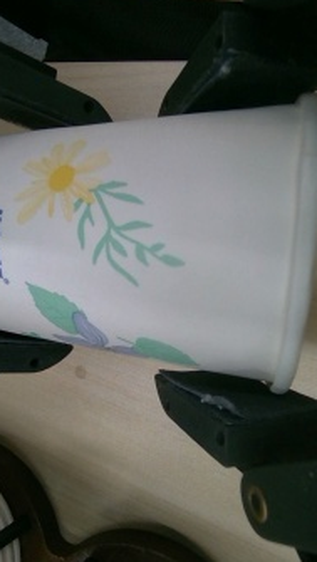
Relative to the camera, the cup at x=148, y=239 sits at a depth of 59 mm.
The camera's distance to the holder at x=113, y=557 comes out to 146 mm.
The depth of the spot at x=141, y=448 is 158 mm.
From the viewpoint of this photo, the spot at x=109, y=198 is 62 mm away.
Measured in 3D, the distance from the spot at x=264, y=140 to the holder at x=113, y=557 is 167 mm.
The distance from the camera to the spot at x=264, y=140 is 58 mm.
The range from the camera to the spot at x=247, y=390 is 76 mm.
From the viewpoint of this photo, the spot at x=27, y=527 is 160 mm away.
